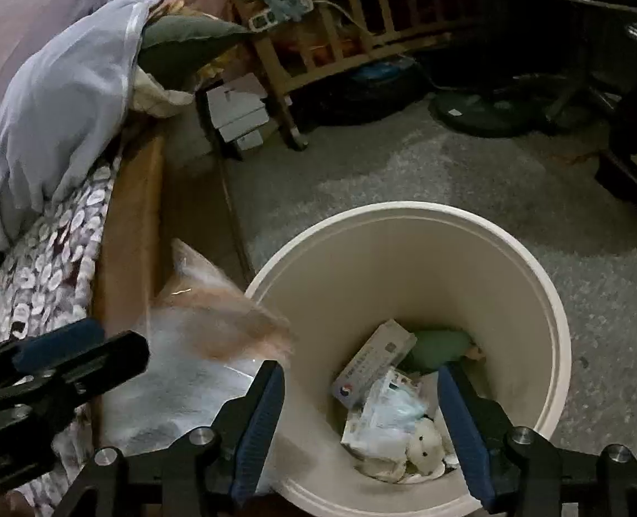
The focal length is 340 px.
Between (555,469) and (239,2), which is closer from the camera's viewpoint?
(555,469)

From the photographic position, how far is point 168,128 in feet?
1.498

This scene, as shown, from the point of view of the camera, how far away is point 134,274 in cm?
23.9

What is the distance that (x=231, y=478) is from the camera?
0.065 metres

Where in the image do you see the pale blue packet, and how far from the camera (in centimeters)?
(389, 414), 33.1 centimeters

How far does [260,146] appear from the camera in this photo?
112.0cm

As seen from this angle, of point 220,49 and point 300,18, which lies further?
point 300,18

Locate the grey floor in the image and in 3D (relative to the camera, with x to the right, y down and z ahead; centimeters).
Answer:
(631, 333), at (58.8, 13.3, 43.4)

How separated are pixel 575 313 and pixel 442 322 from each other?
346 mm

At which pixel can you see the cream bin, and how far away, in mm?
(558, 333), 188 mm

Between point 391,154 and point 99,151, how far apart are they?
0.759m

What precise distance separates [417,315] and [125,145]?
47.3 centimetres

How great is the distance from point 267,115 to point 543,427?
1.080 m

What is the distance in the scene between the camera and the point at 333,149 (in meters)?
1.012

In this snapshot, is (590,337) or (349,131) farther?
(349,131)

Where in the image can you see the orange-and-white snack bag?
[203, 333]

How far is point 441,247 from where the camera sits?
1.009 ft

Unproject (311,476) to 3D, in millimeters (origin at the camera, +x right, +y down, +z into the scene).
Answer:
(-9, 170, 231)

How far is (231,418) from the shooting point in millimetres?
87

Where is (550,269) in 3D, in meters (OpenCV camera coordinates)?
(0.466, 0.015, 0.577)

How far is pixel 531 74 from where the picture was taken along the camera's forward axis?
2.814 feet
